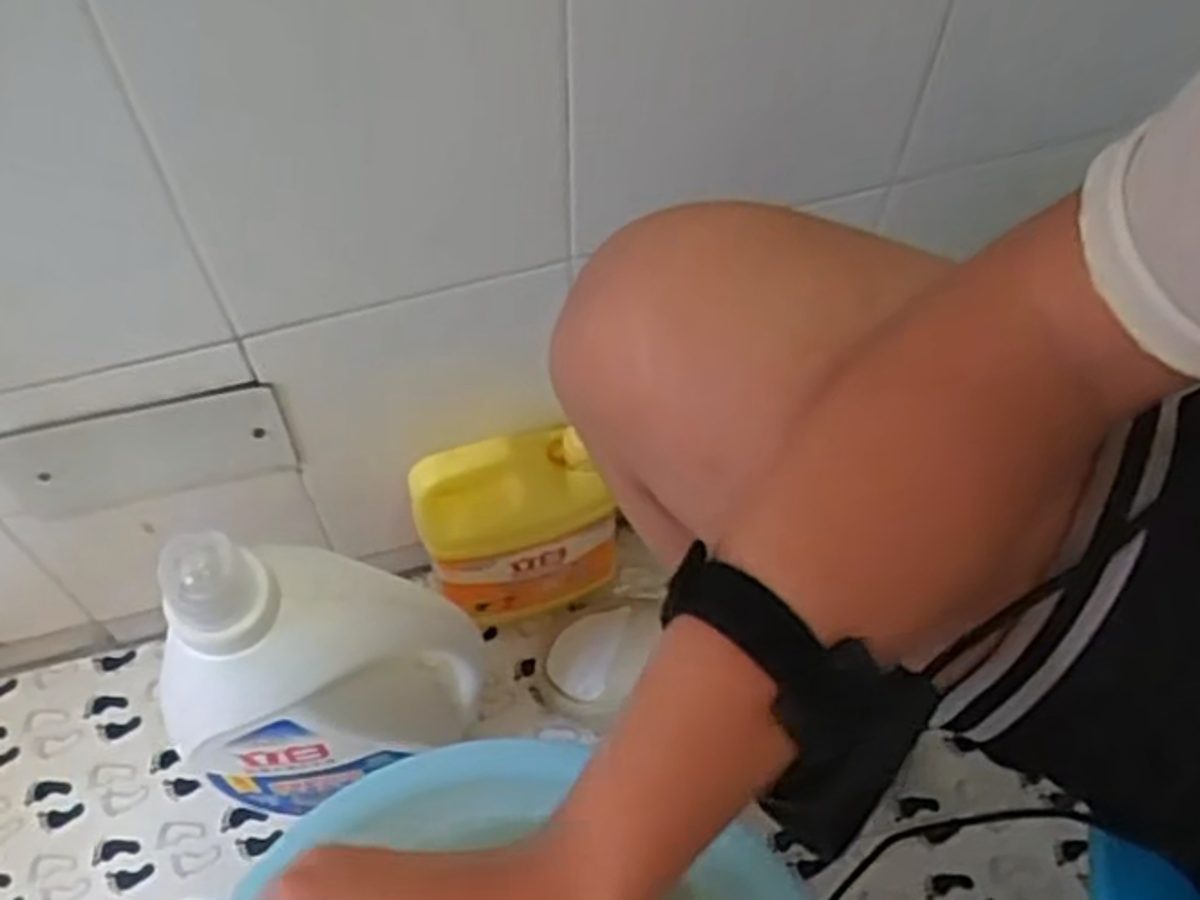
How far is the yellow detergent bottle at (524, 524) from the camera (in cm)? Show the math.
Edges: (425, 551), (613, 498)
Actual span ~ 14.7 cm
Span in pixels = sqrt((613 - 425)**2 + (551 - 498)**2) = 195 px
Focal length ~ 1100 px
Distance = focal length * actual span / span in pixels = 1100 * 14.7 / 195 = 82.9 cm
